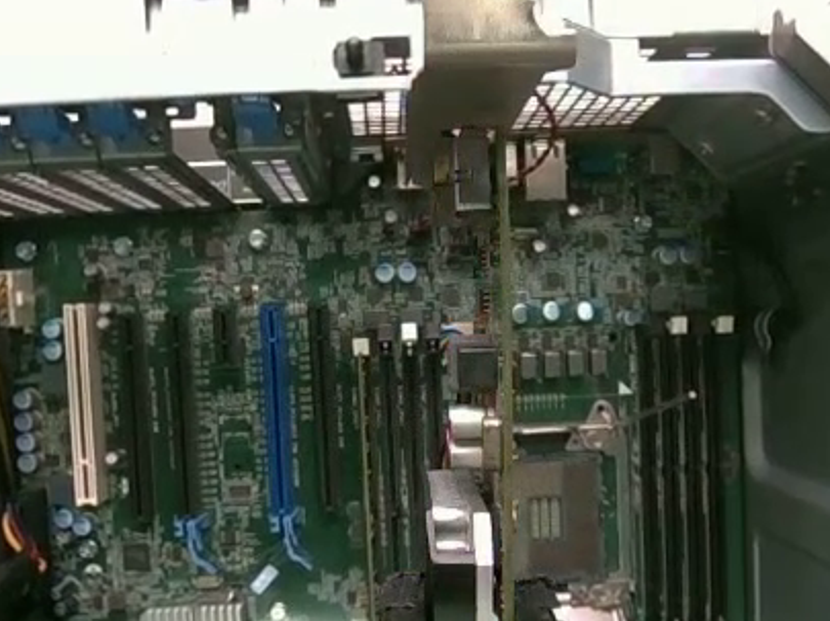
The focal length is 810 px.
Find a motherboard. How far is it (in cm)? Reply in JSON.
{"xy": [240, 382], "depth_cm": 35.3}
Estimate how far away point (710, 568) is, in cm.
36.3
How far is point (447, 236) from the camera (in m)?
0.35
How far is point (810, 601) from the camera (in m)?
0.32
